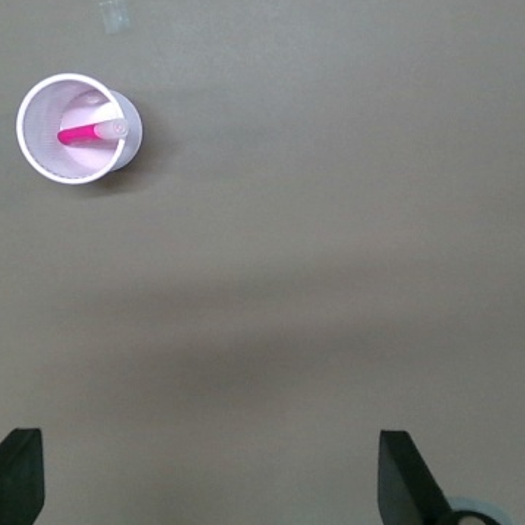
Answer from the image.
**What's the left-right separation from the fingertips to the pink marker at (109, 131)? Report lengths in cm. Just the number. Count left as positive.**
+10.5

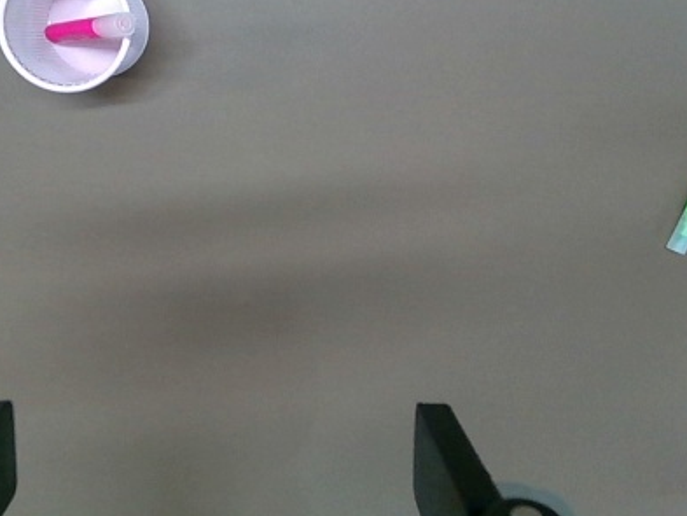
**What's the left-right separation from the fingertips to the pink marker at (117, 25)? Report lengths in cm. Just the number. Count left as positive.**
+8.4

